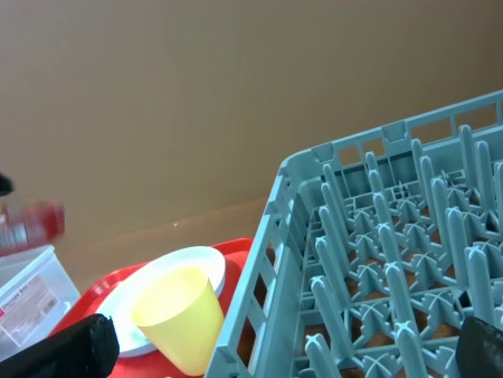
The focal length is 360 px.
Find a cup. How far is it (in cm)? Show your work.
Location: (187, 340)
Endpoints: (157, 347), (215, 294)
Span in the image = √((215 − 157)² + (347 − 294)²) = 79 px
Physical span ≈ 6.5 cm
Depth = focal length × physical span / span in the image = 360 × 6.5 / 79 = 29.6 cm
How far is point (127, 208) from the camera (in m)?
0.725
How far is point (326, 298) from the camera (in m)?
0.259
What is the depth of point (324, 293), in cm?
25.7
